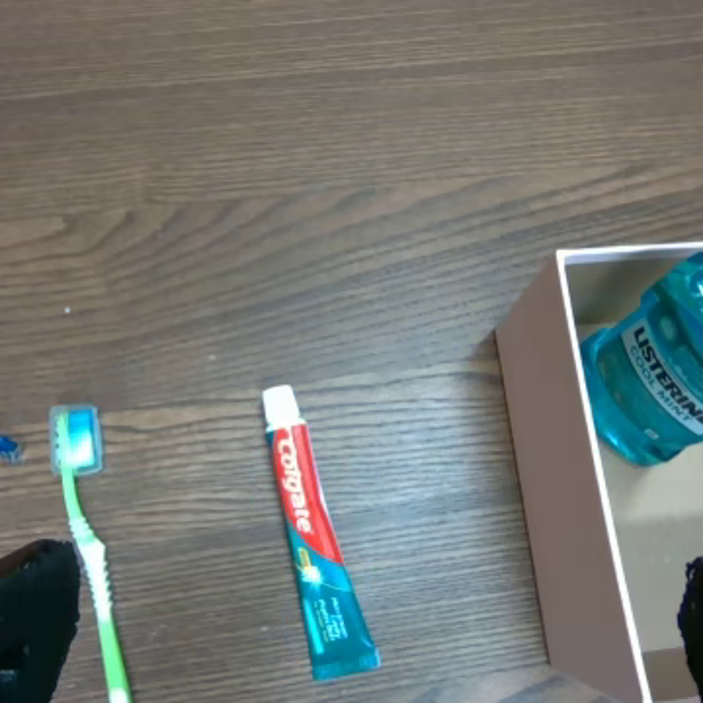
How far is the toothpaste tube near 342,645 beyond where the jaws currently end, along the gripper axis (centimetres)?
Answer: 14.0cm
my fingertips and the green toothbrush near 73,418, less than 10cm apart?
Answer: no
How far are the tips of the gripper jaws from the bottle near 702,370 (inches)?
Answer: 7.9in
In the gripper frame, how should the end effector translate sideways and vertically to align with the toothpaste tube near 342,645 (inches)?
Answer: 0.6in to the left, 7.4in down
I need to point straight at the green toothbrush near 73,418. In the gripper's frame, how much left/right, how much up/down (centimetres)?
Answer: 15.6cm to the left, 10.1cm down
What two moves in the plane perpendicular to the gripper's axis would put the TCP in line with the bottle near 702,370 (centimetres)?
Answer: 12.8cm to the right, 4.3cm down
